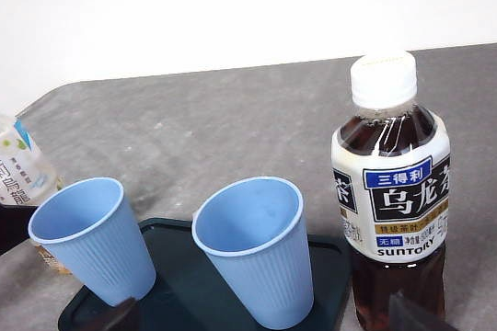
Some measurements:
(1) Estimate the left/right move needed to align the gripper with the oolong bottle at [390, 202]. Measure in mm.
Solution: right 66 mm
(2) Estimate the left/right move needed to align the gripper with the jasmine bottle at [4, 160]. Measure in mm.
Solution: left 221 mm
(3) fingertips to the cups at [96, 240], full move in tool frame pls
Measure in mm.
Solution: left 133 mm, then down 69 mm, then forward 194 mm
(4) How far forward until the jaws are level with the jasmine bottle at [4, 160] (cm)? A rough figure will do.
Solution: 24 cm
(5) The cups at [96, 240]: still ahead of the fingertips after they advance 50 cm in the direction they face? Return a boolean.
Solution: false
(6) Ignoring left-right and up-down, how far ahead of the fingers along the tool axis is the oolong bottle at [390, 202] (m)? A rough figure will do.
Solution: 0.10 m
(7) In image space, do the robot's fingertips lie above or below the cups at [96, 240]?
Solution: below
